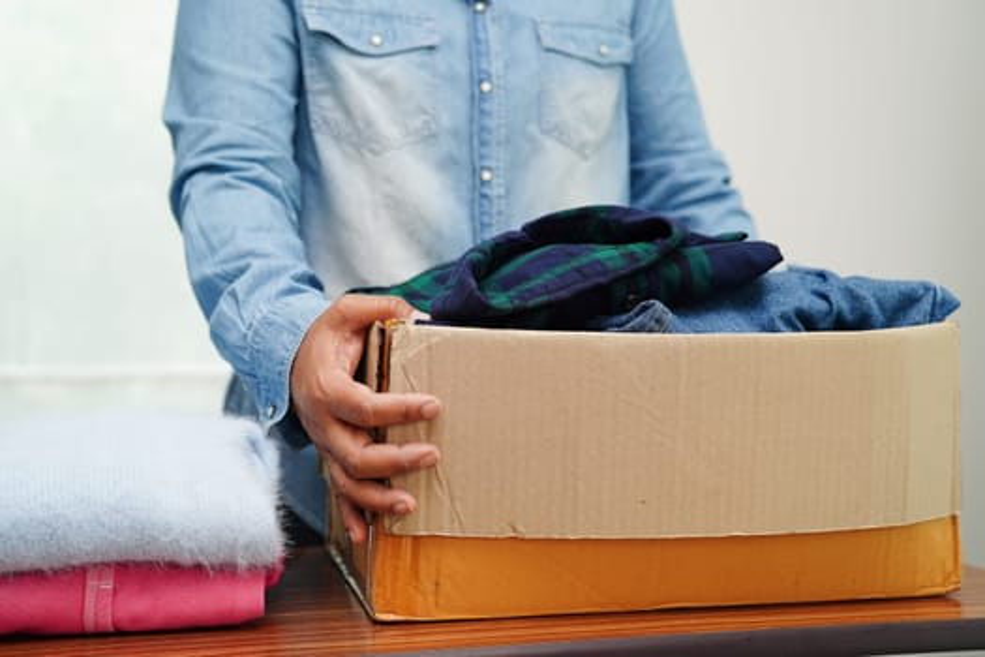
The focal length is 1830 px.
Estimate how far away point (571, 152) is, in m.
1.804
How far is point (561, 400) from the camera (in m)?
1.252
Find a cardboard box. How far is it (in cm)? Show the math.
Position in the image: (668, 470)
Opposite edges: (331, 526), (955, 453)
Size in the image = √((955 − 331)² + (526 − 453)²) = 628 px
Actual size ≈ 44.0 cm
Distance from the camera = focal length × actual size ÷ size in the image = 1830 × 44.0 ÷ 628 = 128.2 cm
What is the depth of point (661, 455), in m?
1.274
